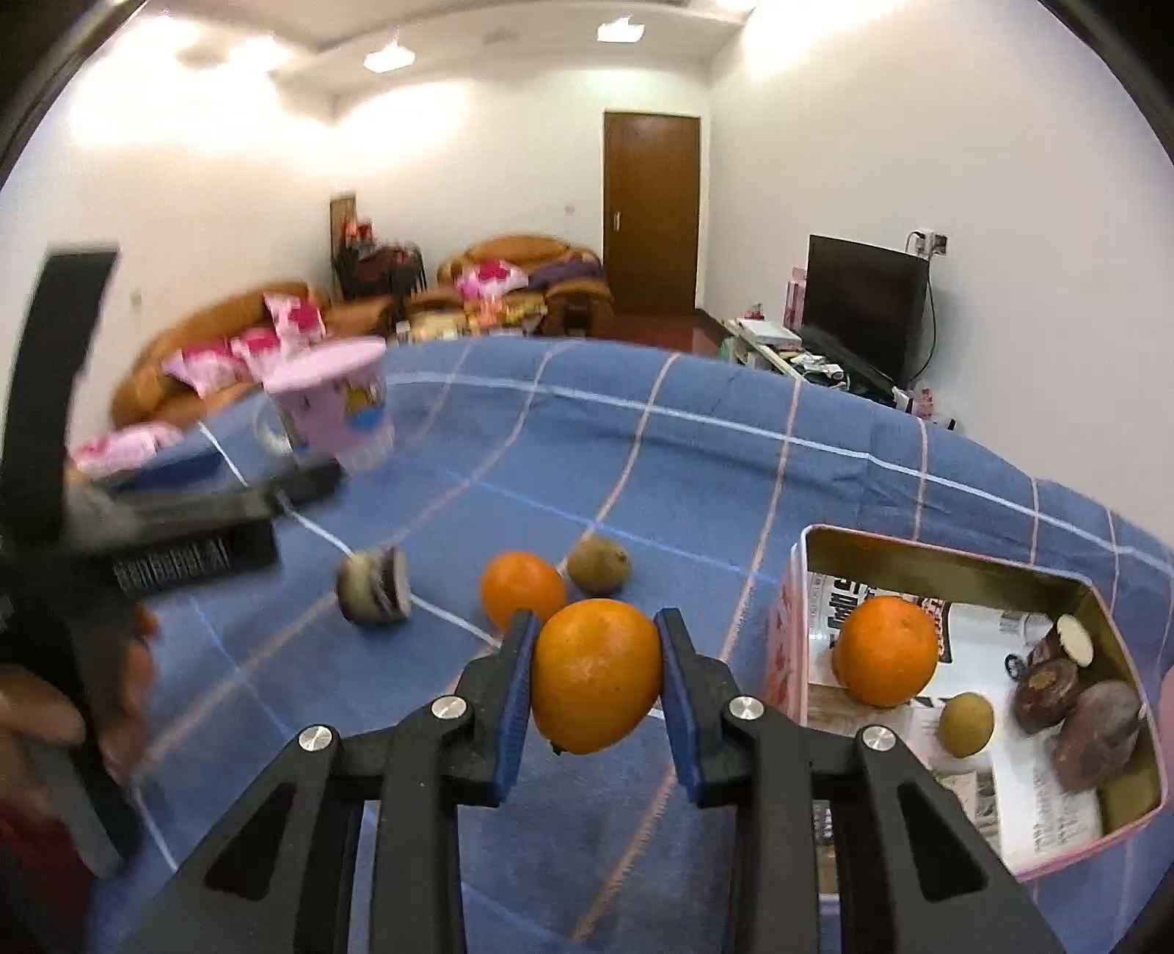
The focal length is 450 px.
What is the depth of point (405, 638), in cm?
18.3
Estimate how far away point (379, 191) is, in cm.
314.7
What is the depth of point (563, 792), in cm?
13.0
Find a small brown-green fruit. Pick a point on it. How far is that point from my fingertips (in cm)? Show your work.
Where the fingertips would meet: pixel (595, 630), depth ≈ 12.9 cm
Small brown-green fruit: pixel (596, 564), depth ≈ 19.9 cm
Forward = object depth - fingertip depth = 19.9 - 12.9 = 7.0 cm
Right of the fingertips ≈ 0.1 cm
Down from the fingertips ≈ -1.0 cm
Total distance = √(forward² + right² + down²) = √(7.0² + 0.1² + (-1.0)²) = 7.1 cm
